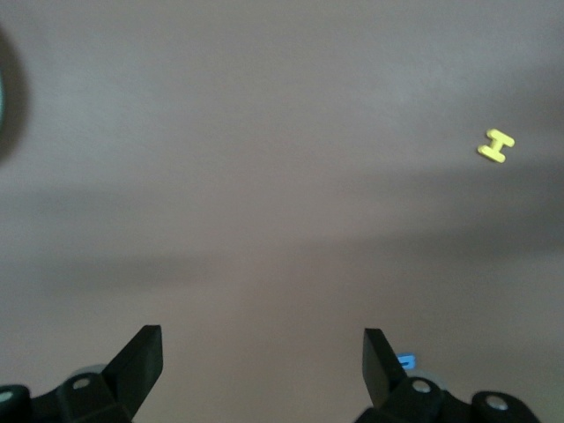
In camera coordinates, the spot at pixel x=394, y=109 has a depth of 15.2 inches.
In camera coordinates, the spot at pixel x=408, y=107 has a depth of 15.2 inches.
In camera coordinates, the spot at pixel x=210, y=243 has a depth of 15.9 inches.
In camera coordinates, the spot at pixel x=345, y=40 has a depth of 14.4 inches.
In camera coordinates, the spot at pixel x=340, y=100 has a depth of 14.9 inches.
In camera coordinates, the spot at pixel x=308, y=137 has a depth of 15.2 inches.
The distance between the camera and the spot at pixel x=317, y=69 comes out to 14.6 inches.
The Euclidean distance from the spot at pixel x=394, y=109 to the spot at pixel x=210, y=243 measures 10.3 inches.
